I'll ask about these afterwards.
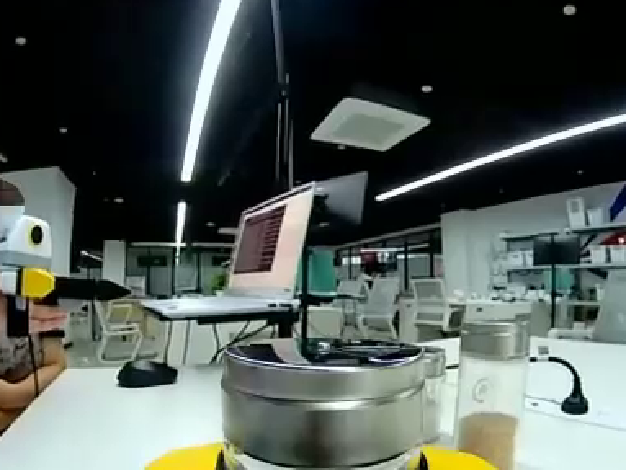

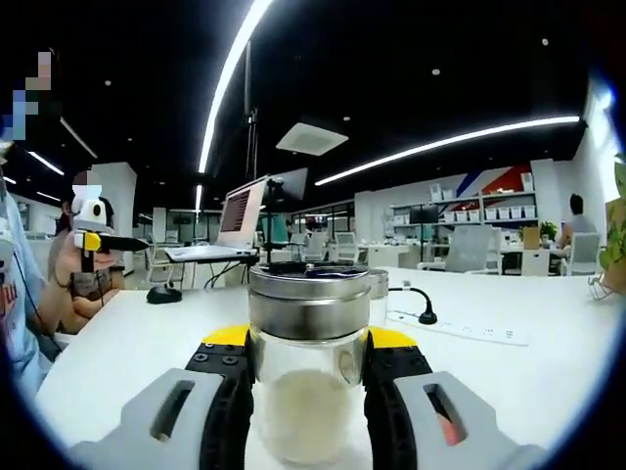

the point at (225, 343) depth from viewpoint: 0.08 m
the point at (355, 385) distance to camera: 0.08 m
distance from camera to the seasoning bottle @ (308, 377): 0.07 m
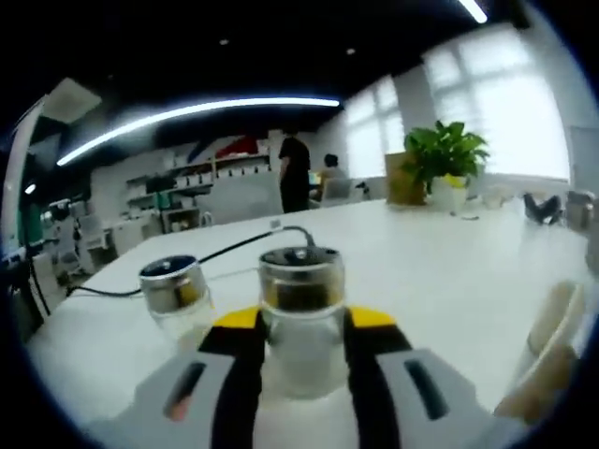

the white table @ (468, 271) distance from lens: 0.19 m
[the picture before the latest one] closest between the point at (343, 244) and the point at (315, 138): the point at (315, 138)
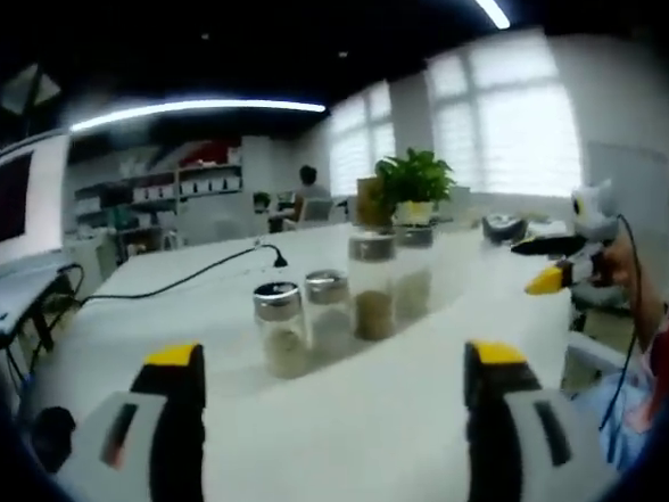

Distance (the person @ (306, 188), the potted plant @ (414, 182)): 2.08 m
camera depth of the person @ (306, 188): 2.84 m
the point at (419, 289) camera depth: 0.30 m
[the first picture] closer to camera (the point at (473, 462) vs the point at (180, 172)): the point at (473, 462)
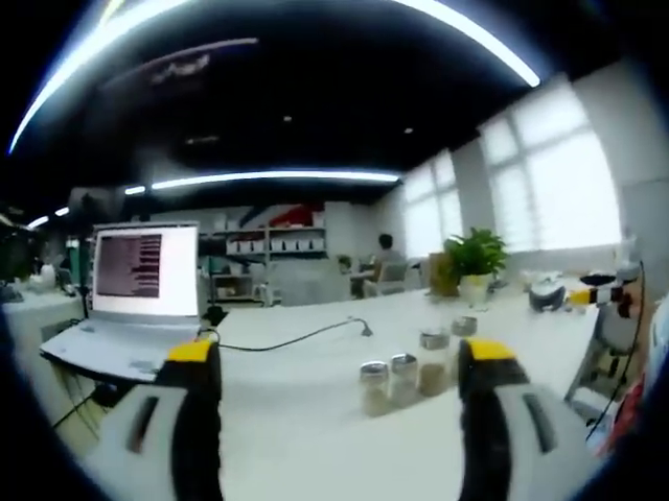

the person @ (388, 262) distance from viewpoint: 2.76 m
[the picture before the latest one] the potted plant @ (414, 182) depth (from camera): 0.93 m
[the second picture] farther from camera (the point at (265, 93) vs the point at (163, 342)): the point at (265, 93)
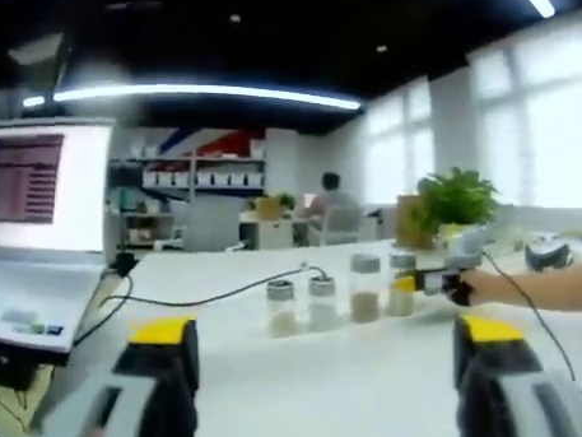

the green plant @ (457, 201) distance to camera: 0.90 m
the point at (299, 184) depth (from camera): 5.42 m
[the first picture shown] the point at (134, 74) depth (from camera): 2.51 m
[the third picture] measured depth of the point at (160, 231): 3.02 m
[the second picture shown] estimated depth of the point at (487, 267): 1.14 m
